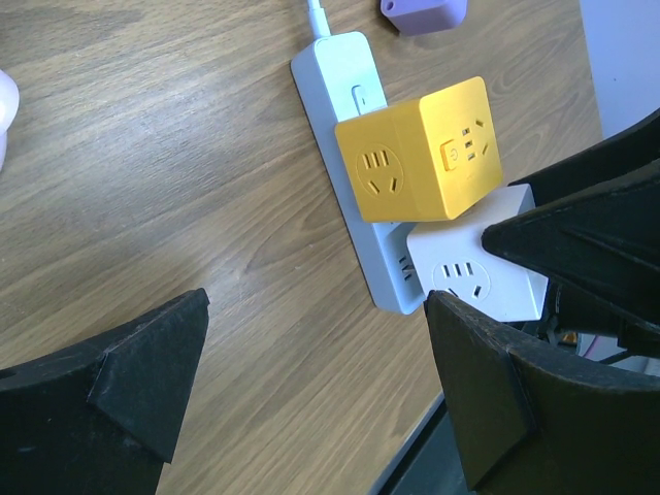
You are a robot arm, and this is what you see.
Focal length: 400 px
Less than 60 centimeters between the lens and the surface at (310, 229)? Reply YES or NO. Answer: YES
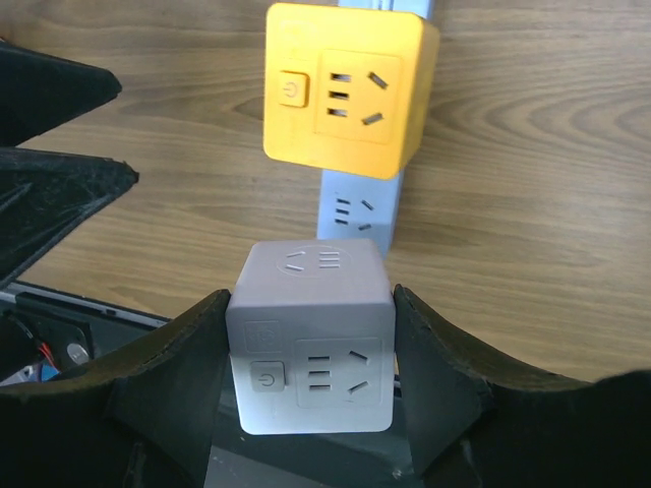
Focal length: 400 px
Less than 20 centimeters between the lens and the surface at (421, 172)? Reply YES or NO. Answer: NO
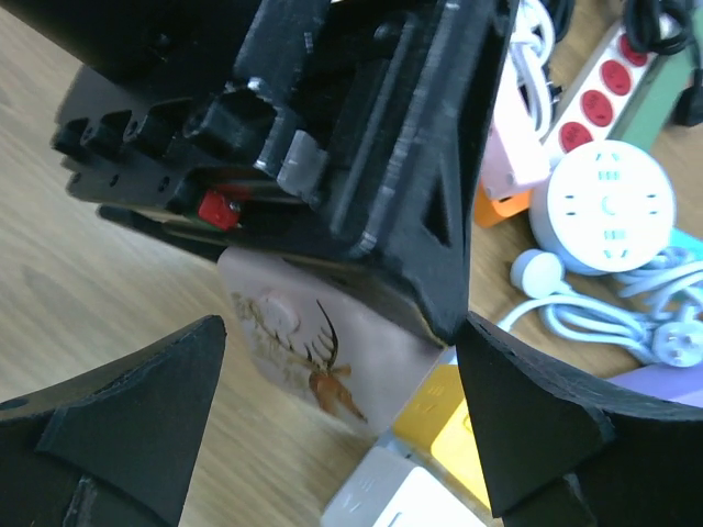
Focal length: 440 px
Less than 70 centimeters between the lens and the surface at (500, 264)? Reply YES or NO. Answer: YES
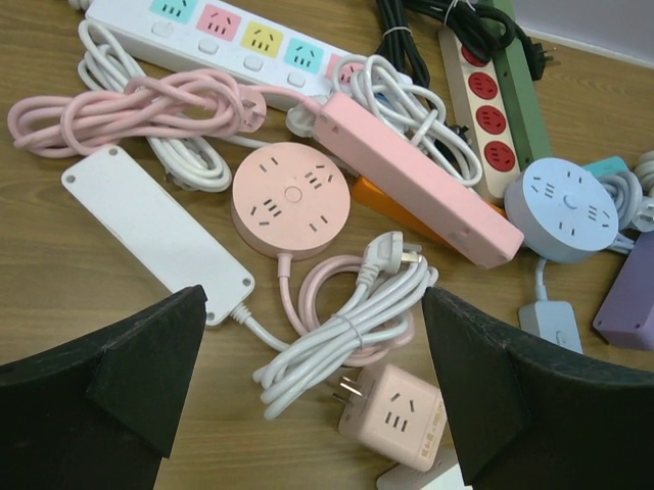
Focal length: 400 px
Less than 98 centimeters between the lens and the surface at (566, 278)? Reply YES or NO. Answer: YES
